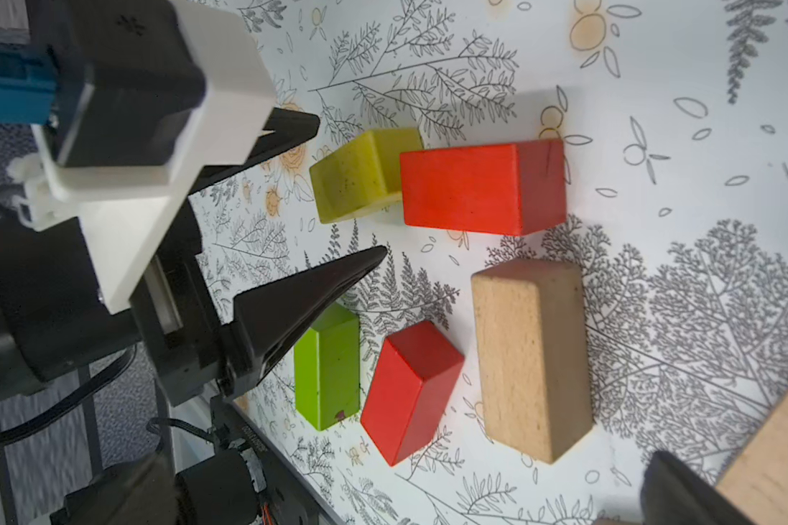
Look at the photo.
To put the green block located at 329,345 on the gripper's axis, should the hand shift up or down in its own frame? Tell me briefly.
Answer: You'd move down.
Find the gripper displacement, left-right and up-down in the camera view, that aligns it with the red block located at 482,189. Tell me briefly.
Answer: Translate 0.027 m right and 0.017 m up.
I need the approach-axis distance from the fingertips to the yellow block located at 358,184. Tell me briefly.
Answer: The yellow block located at 358,184 is 0.140 m ahead.
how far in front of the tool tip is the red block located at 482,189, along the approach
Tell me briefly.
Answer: About 0.088 m.
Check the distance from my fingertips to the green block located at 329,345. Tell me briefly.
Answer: It measures 0.188 m.
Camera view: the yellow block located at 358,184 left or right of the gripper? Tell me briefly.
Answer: Left, I think.
